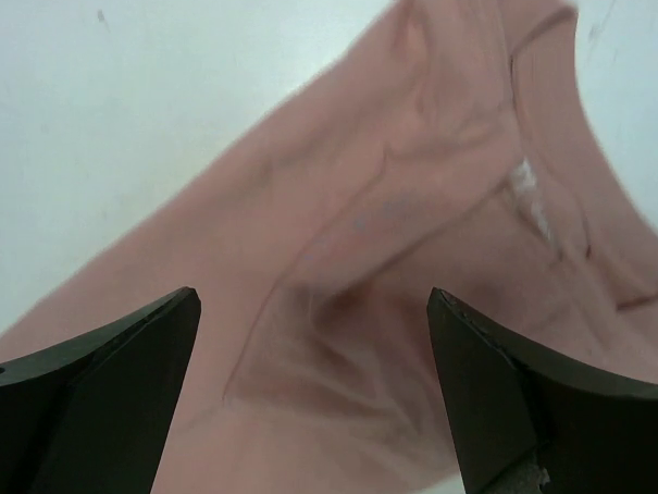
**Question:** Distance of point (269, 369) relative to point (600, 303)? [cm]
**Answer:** 17.9 cm

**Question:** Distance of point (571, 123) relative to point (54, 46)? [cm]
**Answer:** 29.0 cm

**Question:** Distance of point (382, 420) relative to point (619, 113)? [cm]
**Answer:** 19.4 cm

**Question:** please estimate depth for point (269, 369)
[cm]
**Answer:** 24.8 cm

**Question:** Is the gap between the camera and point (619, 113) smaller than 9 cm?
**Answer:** nope

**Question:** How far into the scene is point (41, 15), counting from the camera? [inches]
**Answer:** 10.0 in

